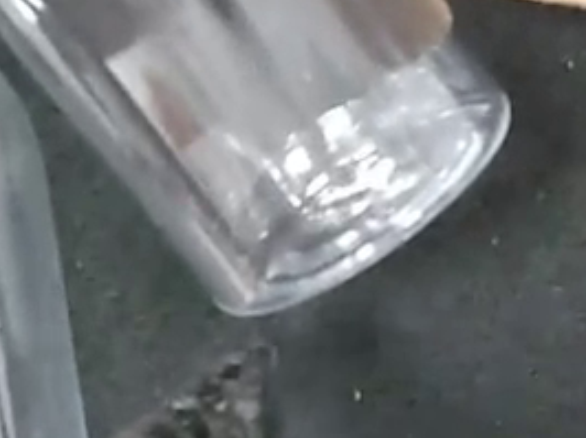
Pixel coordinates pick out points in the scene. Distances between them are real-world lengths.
The distance from point [14, 27] to point [492, 185] is 6.8 centimetres.
Along the camera's viewing axis, point [76, 78] is 10.2 centimetres out.
The image puts point [14, 27] at a depth of 10.3 centimetres.
Point [529, 223] is at a depth of 14.1 centimetres.
